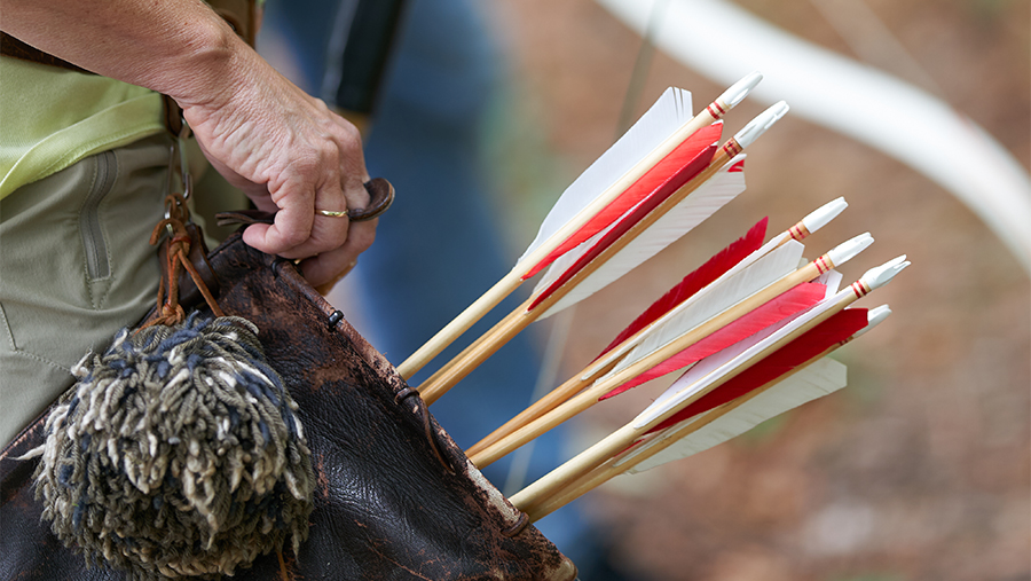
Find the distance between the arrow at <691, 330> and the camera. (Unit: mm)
About 360 millimeters
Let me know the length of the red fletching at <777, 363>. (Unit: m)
About 0.120 meters
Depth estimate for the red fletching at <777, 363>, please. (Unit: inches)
About 14.0 inches
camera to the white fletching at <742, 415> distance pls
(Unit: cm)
About 37.5 centimeters
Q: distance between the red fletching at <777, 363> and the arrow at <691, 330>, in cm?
About 4.4 centimeters
